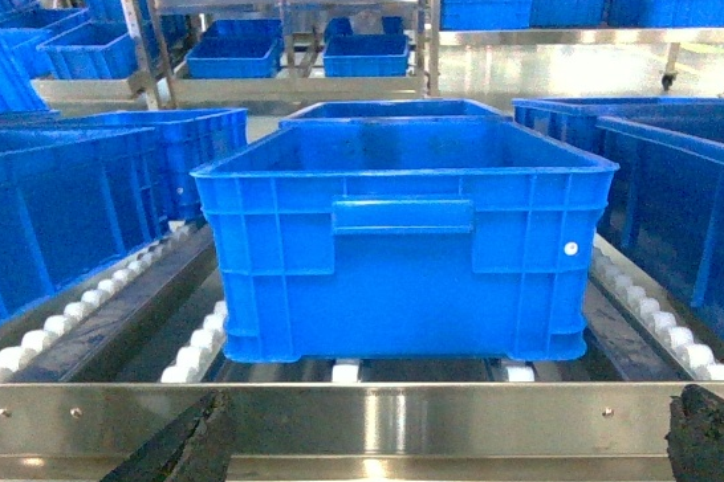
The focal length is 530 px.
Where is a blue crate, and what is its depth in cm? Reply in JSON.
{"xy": [403, 241], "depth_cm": 40.1}
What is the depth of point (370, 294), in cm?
42.3
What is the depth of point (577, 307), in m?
0.430
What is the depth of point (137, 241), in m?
0.752
